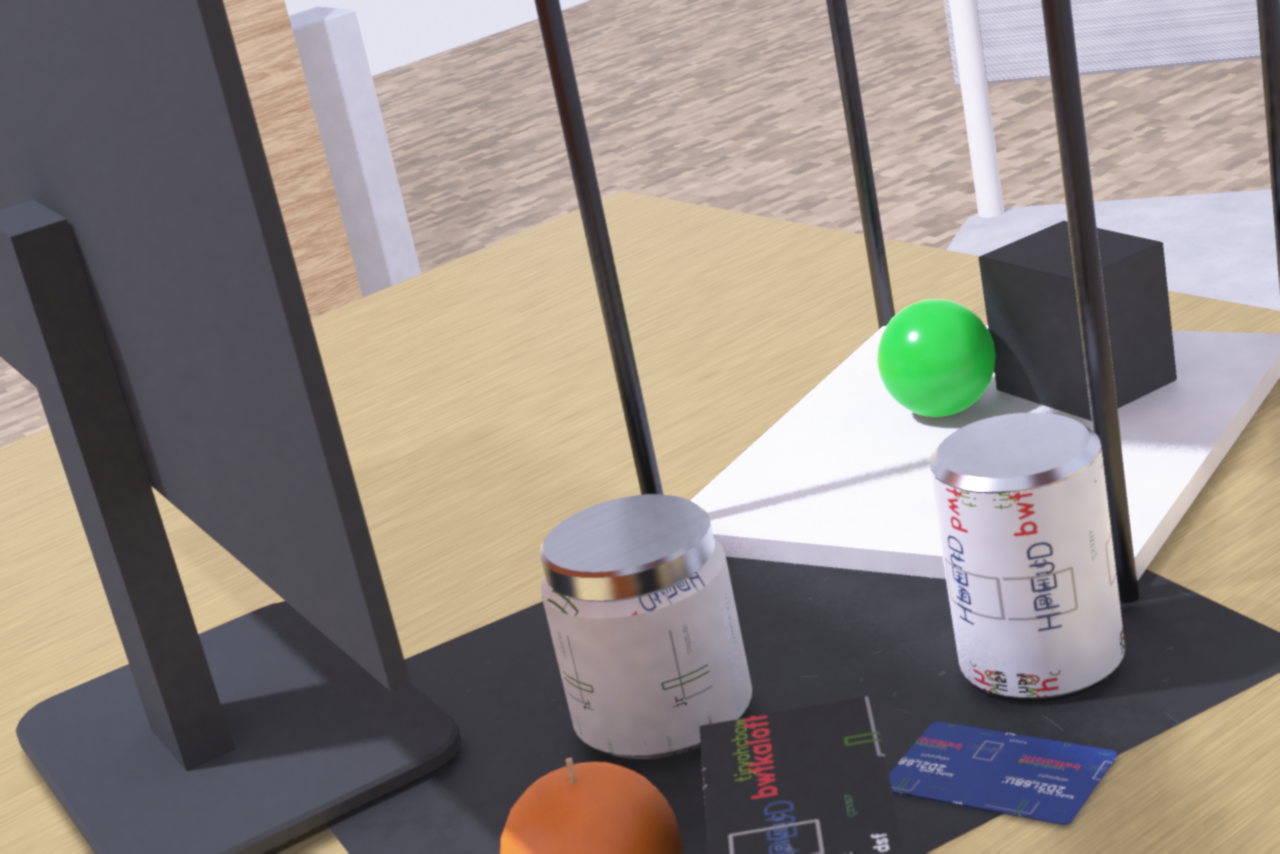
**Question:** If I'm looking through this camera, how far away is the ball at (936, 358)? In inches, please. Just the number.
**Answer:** 44.5

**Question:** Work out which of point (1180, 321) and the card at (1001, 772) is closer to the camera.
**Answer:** card at (1001, 772)

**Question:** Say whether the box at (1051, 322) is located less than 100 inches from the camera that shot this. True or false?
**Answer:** true

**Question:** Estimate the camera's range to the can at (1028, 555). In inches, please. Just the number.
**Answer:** 34.2

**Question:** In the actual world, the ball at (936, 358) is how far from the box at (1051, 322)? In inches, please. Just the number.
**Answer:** 2.6

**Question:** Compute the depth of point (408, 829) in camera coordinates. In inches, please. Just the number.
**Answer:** 35.7

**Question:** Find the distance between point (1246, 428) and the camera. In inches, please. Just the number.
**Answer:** 43.7

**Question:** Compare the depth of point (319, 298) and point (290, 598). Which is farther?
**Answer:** point (319, 298)

